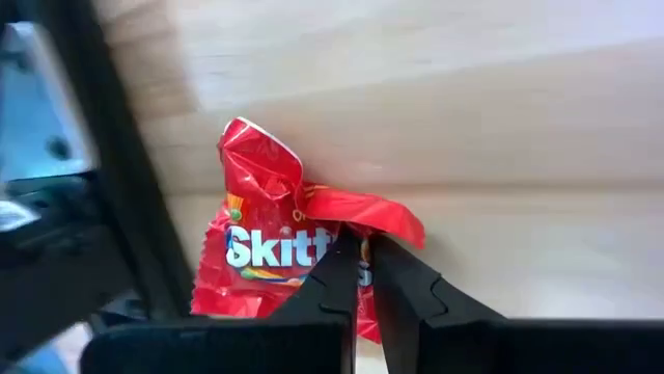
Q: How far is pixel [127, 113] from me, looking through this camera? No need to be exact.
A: It's about 5 inches away.
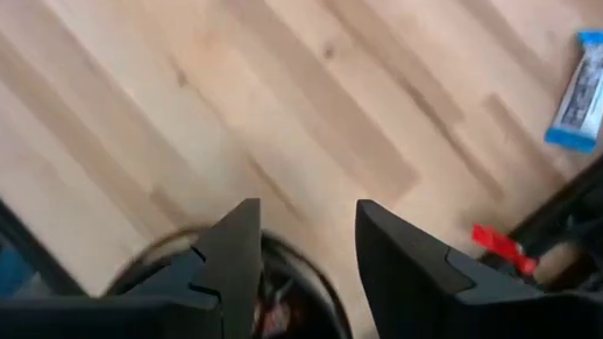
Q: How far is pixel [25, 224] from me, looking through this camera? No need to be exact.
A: It's about 12 inches away.
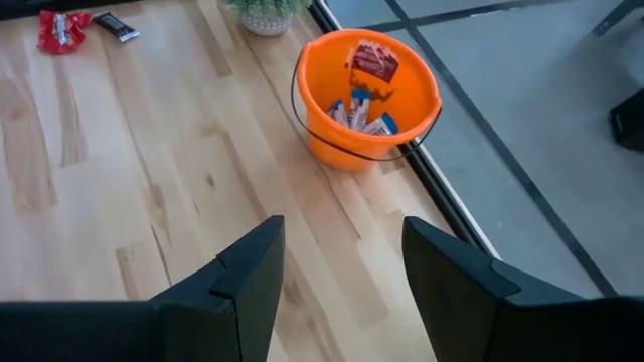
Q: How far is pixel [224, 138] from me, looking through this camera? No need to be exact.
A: It's about 18 inches away.
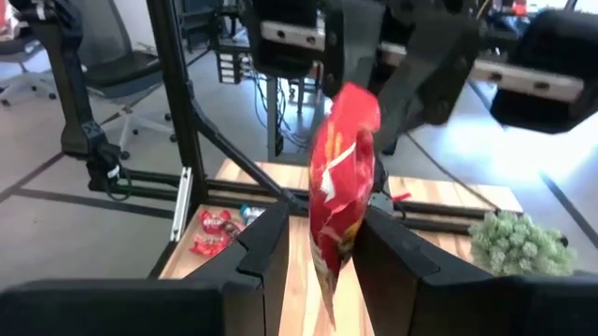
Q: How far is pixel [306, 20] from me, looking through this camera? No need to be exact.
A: It's about 7 inches away.
